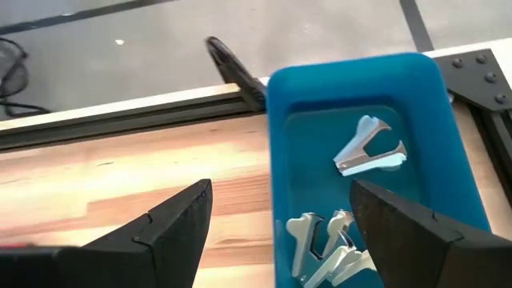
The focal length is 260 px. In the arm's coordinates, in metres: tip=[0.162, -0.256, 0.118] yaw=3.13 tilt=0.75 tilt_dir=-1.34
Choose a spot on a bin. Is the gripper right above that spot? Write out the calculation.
Bin: pixel (360, 80)
Spot straight below the gripper: (301, 215)
Error right in the image ≈ 0.056 m
Error up in the image ≈ 0.106 m
Image right, in the arm's axes = (cos(yaw), sin(yaw)) = (cos(3.13), sin(3.13)) = (-1.000, 0.012)
Image up, in the arm's axes = (-sin(yaw), cos(yaw)) = (-0.012, -1.000)
Move = error right × image right + error up × image up = 0.056 × (-1.000, 0.012) + 0.106 × (-0.012, -1.000) = (-0.057, -0.105) m
Goal = tip + move = (0.162, -0.256) + (-0.057, -0.105) = (0.105, -0.361) m
Distance to move = √((-0.057)² + (-0.105)²) = 0.119 m
Lined up (within 0.02 m)? 0.119 ≥ 0.02, so no
